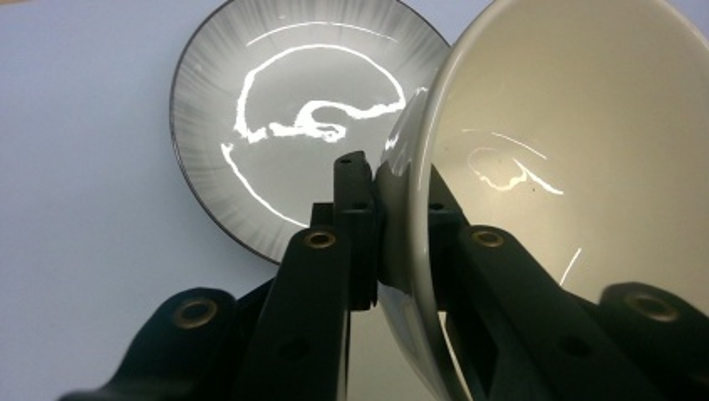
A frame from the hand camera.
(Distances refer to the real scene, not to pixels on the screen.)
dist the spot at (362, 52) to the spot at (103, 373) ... 236 millimeters
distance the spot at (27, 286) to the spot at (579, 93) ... 266 millimeters
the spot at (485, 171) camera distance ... 147 millimeters
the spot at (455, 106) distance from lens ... 131 millimeters
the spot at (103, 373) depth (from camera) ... 183 millimeters
